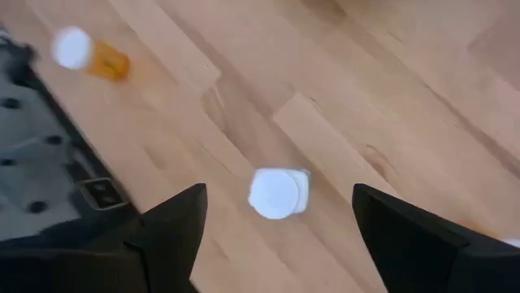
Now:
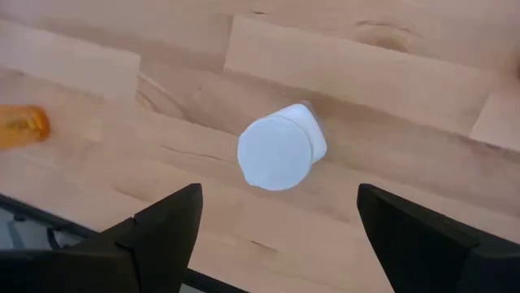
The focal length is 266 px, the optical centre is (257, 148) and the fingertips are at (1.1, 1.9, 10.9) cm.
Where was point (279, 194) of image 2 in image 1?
[256, 219]
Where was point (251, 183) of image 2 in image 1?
[252, 202]
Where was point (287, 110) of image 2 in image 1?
[296, 172]
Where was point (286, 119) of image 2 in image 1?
[293, 178]
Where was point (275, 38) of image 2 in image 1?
[314, 122]
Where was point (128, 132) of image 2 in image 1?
[179, 116]
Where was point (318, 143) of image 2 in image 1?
[302, 202]
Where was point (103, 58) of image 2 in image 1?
[195, 59]
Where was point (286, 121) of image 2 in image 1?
[293, 179]
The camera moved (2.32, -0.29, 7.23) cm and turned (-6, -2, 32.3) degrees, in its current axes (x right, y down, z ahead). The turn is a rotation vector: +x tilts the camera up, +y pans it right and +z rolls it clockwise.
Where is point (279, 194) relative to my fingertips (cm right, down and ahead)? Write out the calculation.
Same point in image 1: (256, 219)
Lens distortion: small, but there's too little parallax to triangulate reliably
Depth ≈ 22.7 cm
Right of the camera = (x − centre x) × depth ÷ focal length = (279 − 257) × 22.7 ÷ 266 = 1.9 cm
Down from the camera = (y − centre y) × depth ÷ focal length = (194 − 148) × 22.7 ÷ 266 = 3.9 cm
Offset = (right, down, depth) − fingertips = (1.9, 3.9, 22.7) − (1.1, 1.9, 10.9) = (0.8, 2.0, 11.8) cm
If I closed now, would that point be between the fingertips? no
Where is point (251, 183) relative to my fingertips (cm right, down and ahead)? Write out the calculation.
Same point in image 1: (252, 202)
Lens distortion: small
With the camera's turn undone = (252, 202) rotated by (6, 2, -32.3) degrees = (282, 167)
Parallax in x = 282 − 251 = 31 px
Pixels from centre = 282 − 257 = 25 px
Depth = (focal length × move right − pixels from centre × move ahead) ÷ parallax = (266 × 2.32 − 25 × 7.23) ÷ 31 = (617.12 − 180.75) ÷ 31 = 436.37 ÷ 31 = 14.1 cm
Right of the camera = (x − centre x) × depth ÷ focal length = (251 − 257) × 14.1 ÷ 266 = -0.3 cm
Down from the camera = (y − centre y) × depth ÷ focal length = (183 − 148) × 14.1 ÷ 266 = 1.9 cm
Offset = (right, down, depth) − fingertips = (-0.3, 1.9, 14.1) − (1.1, 1.9, 10.9) = (-1.4, 0.0, 3.2) cm
If I closed now, would that point be between the fingertips? no
